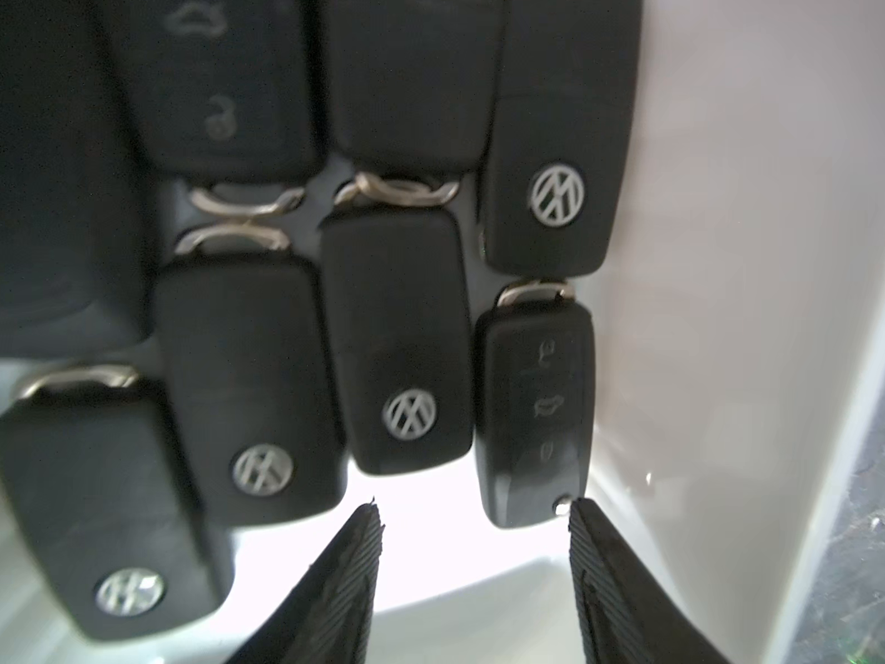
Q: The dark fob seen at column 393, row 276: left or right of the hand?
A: left
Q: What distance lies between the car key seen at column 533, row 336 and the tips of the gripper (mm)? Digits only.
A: 48
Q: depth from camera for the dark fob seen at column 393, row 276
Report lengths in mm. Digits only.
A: 80
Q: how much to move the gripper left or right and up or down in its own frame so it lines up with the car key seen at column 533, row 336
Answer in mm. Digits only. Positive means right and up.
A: [+14, +43]
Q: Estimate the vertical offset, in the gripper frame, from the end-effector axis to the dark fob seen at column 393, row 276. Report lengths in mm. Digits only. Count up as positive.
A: +59
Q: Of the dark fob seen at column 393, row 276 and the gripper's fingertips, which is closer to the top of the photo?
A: the dark fob seen at column 393, row 276
